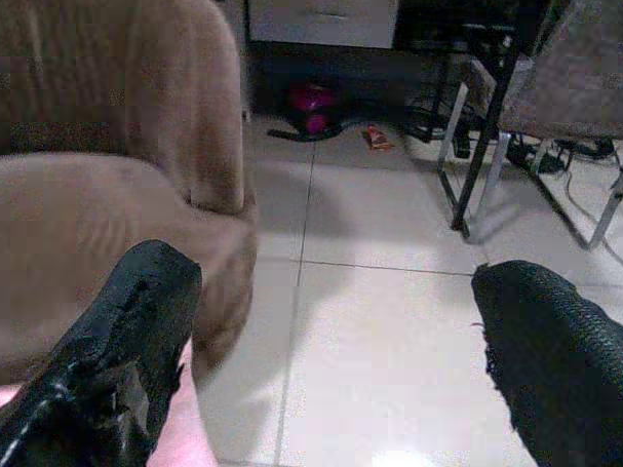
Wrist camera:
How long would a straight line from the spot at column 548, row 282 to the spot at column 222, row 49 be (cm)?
Close to 72.3 cm.
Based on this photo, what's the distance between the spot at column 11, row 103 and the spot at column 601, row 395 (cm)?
105.5 cm or so.
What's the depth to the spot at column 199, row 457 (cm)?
The spot at column 199, row 457 sits about 65.7 cm away.
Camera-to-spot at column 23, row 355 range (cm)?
About 55.2 cm.
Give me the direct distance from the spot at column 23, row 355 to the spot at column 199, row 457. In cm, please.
Roughly 30.1 cm.
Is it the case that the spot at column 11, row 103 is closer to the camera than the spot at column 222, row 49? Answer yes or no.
no
